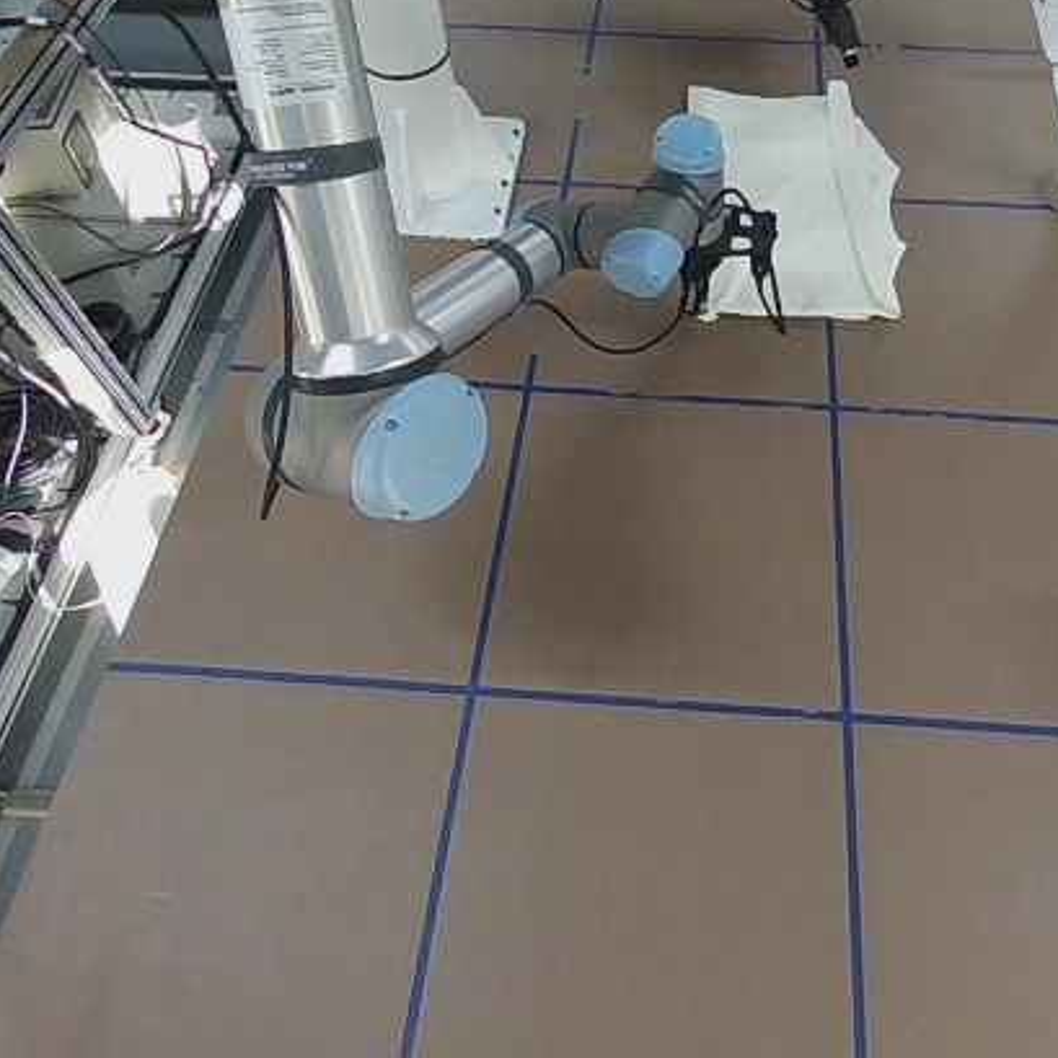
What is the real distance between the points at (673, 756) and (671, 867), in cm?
10.5
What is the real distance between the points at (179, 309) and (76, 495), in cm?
52.4
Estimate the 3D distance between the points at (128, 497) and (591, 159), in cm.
125.5
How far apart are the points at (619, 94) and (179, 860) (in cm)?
125.5
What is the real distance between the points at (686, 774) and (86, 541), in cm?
152.2
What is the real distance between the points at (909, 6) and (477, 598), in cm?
136.1
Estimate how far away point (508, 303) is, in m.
0.986
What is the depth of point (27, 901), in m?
0.903
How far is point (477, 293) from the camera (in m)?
0.949
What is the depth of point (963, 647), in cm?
104.7
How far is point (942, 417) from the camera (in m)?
1.224
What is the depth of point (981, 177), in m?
1.492
